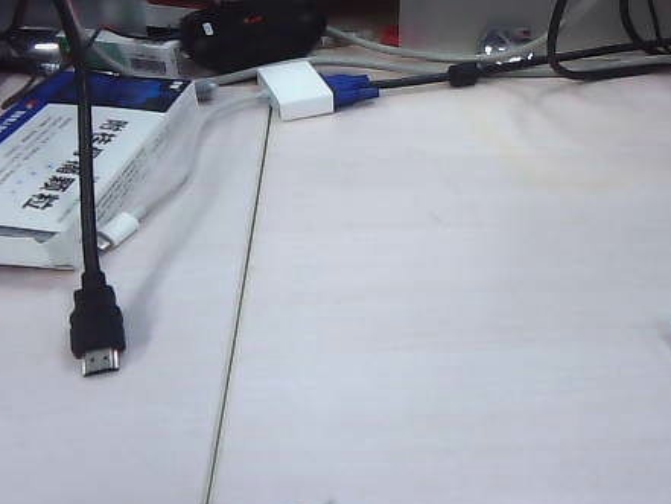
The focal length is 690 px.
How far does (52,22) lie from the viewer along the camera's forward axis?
1.707ft

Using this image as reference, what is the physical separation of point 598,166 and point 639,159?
30mm

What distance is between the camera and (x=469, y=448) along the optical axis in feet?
0.81

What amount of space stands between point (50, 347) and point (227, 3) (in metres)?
0.33

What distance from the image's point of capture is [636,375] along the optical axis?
0.904 ft

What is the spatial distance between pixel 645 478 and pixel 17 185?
313 mm

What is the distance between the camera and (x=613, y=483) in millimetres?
235

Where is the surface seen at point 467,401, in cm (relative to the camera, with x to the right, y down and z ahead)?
(5.2, 5.8, 26.7)

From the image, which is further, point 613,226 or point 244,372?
point 613,226

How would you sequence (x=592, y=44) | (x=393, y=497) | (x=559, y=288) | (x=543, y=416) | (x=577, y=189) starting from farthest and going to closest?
(x=592, y=44) → (x=577, y=189) → (x=559, y=288) → (x=543, y=416) → (x=393, y=497)

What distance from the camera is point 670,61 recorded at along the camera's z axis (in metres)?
0.53

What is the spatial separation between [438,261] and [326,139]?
14.2cm

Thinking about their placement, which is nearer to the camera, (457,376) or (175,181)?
(457,376)

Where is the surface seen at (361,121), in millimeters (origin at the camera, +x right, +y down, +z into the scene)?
(18, -89, 468)

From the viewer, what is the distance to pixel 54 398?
27.4 centimetres

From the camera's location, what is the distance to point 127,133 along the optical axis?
0.40m

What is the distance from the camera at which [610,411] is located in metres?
0.26

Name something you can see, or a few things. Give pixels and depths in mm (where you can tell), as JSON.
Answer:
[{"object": "blue-and-white box", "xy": [47, 171], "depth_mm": 367}, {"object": "black cable plug", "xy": [96, 332]}]
